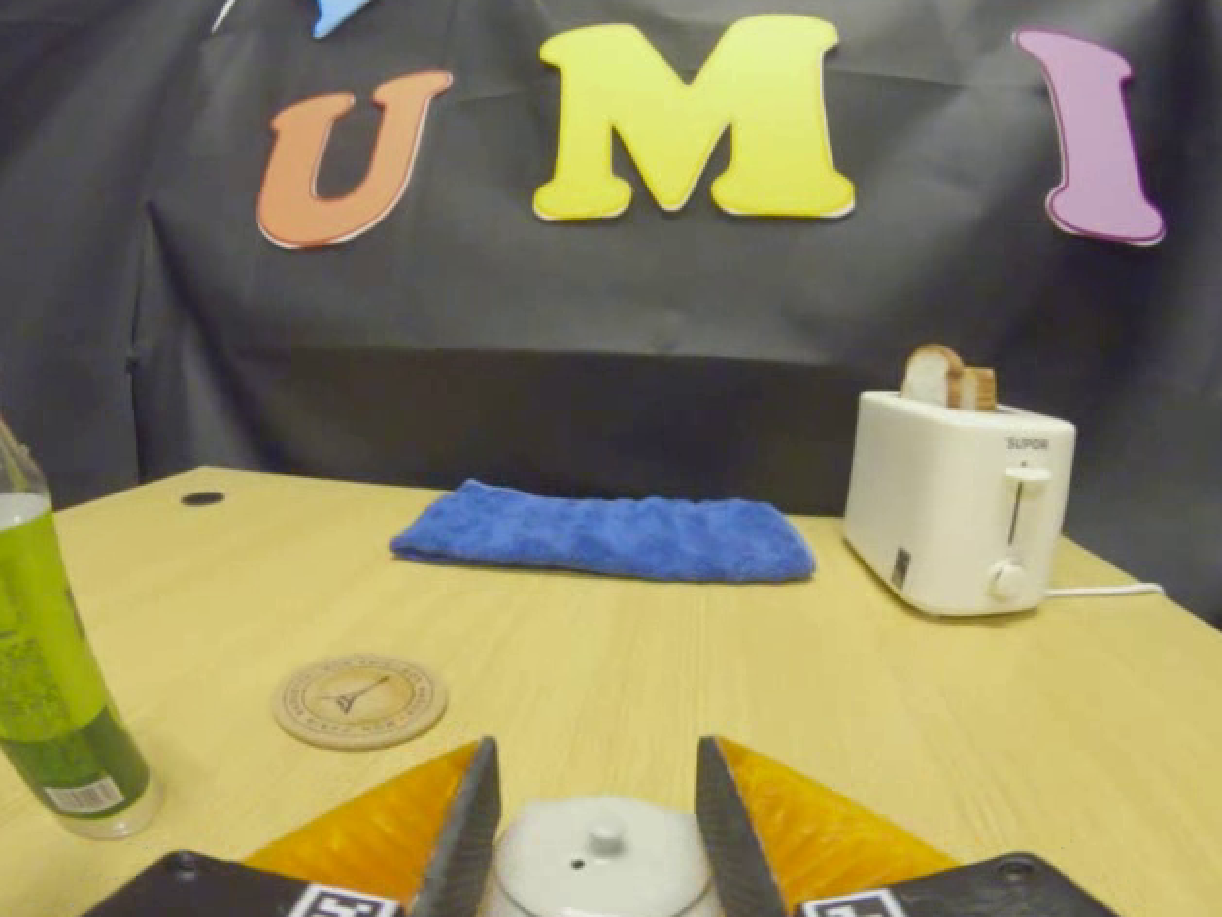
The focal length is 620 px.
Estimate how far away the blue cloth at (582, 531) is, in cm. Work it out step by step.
True size ≈ 34.1 cm
Edge pixels: (418, 520), (807, 547)
Size in the image = √((807 − 418)² + (547 − 520)²) = 390 px
Distance = focal length × true size ÷ size in the image = 620 × 34.1 ÷ 390 = 54.2 cm
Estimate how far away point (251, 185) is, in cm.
71.4
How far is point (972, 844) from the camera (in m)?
0.17
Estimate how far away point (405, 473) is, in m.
0.71
